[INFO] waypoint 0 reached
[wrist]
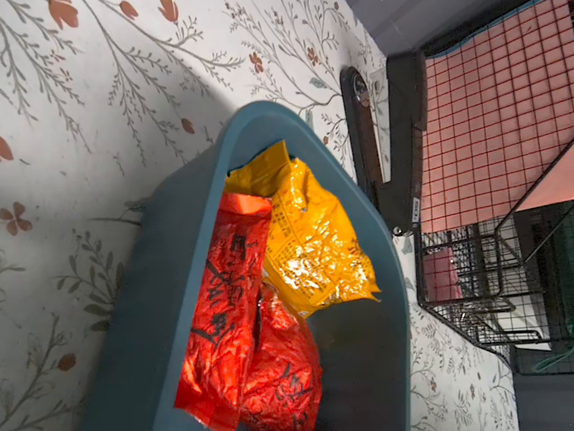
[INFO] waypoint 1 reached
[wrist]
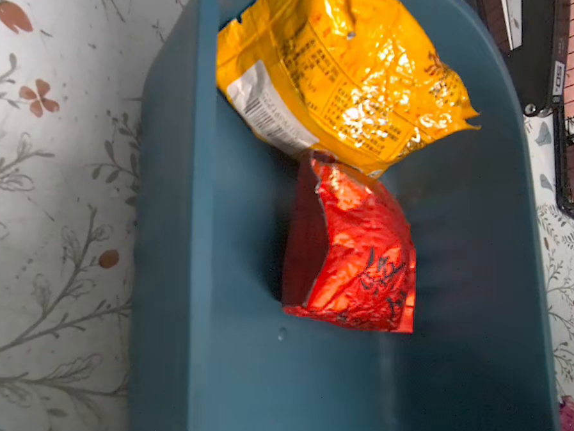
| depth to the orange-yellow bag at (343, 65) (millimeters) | 171 |
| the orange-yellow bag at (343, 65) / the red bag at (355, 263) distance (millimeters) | 67 |
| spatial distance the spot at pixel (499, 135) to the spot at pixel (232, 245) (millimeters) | 121 |
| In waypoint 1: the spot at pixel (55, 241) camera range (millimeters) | 127 |
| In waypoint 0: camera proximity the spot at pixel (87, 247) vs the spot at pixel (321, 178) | spot at pixel (87, 247) |
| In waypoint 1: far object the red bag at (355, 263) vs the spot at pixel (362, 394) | spot at pixel (362, 394) |
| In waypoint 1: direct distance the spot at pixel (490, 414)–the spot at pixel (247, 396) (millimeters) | 98 |
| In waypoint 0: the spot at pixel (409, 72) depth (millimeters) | 401 |
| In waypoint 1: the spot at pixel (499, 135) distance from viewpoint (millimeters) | 211 |
